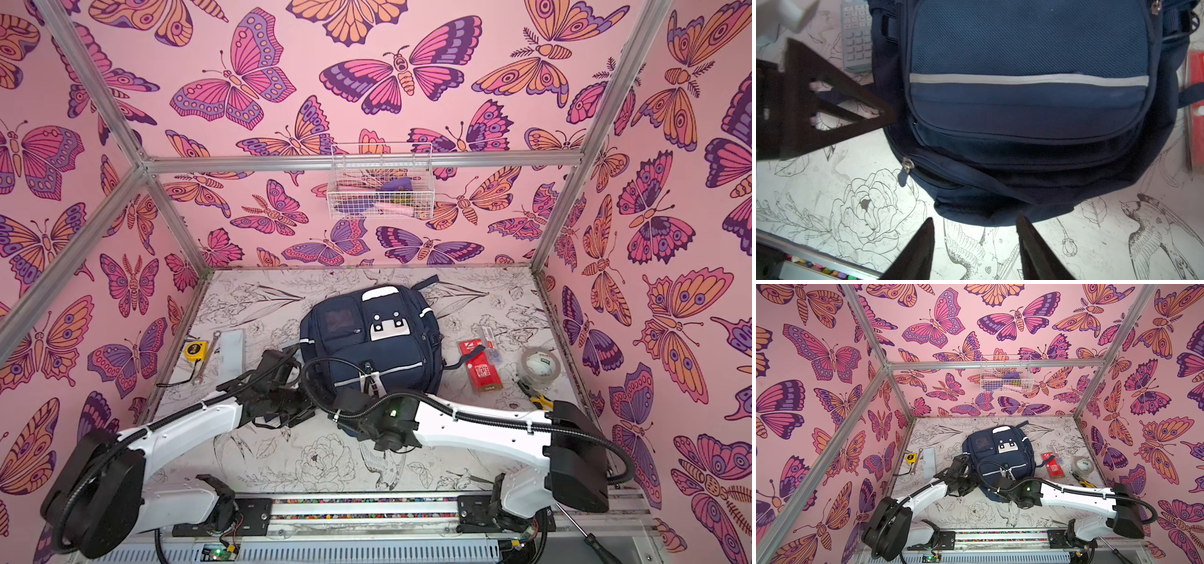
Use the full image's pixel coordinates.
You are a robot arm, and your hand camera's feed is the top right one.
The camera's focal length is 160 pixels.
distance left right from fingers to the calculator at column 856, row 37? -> Left 17 centimetres.
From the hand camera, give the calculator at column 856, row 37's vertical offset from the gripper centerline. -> Up 11 centimetres.
